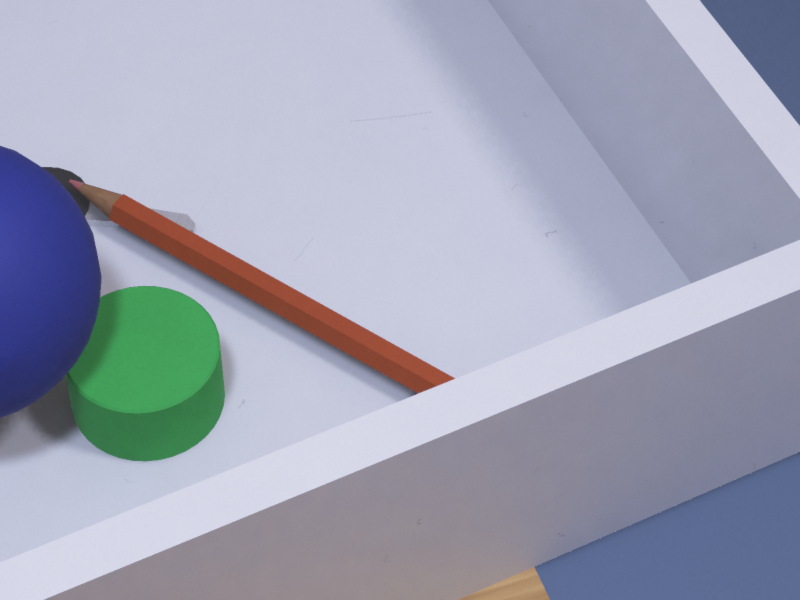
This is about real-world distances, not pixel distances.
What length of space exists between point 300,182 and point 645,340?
152mm

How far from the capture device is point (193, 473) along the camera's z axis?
0.563m

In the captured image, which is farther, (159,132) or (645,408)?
(159,132)

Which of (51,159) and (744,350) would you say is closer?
(744,350)

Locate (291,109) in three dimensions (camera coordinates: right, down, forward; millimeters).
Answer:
(-31, -54, 637)

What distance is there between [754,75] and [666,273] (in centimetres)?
7.4

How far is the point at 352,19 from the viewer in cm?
65.8

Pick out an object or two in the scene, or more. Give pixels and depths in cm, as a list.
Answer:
- pencil [266,290]: 58.4 cm

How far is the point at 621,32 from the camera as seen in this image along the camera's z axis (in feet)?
1.913

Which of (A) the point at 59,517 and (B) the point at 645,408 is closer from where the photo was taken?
(B) the point at 645,408

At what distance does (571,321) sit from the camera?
0.592m

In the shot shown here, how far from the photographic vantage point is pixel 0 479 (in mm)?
562

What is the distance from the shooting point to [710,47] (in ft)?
1.815

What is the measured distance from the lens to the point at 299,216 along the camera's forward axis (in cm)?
61.3

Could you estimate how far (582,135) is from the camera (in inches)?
24.85

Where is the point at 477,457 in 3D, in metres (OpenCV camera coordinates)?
(0.017, 0.035, 0.498)

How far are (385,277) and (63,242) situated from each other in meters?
0.108

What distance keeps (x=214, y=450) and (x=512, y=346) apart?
83 millimetres
